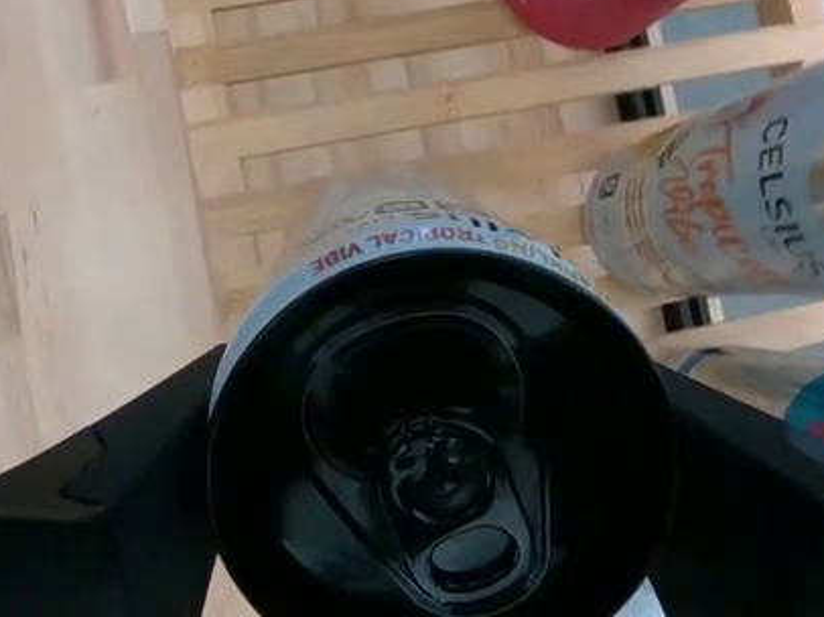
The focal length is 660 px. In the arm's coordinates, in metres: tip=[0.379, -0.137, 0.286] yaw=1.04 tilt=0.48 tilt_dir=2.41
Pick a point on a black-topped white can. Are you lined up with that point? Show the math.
Black-topped white can: at (439, 423)
Where the gripper would land: (425, 367)
Error right in the image ≈ -0.006 m, ignoring height (the point only appears right of the landing spot because of the viewpoint)
Error up in the image ≈ -0.004 m
Image right, in the arm's axes = (cos(yaw), sin(yaw)) = (cos(1.04), sin(1.04)) = (0.506, 0.862)
Image up, in the arm's axes = (-sin(yaw), cos(yaw)) = (-0.862, 0.506)
Move = error right × image right + error up × image up = -0.006 × (0.506, 0.862) + (-0.004) × (-0.862, 0.506) = (0.000, -0.007) m
New position = tip + move = (0.379, -0.137) + (0.000, -0.007) = (0.379, -0.144) m
Distance to move = √(0.000² + (-0.007)²) = 0.007 m
Lined up (within 0.02 m)? 0.007 < 0.02, so yes
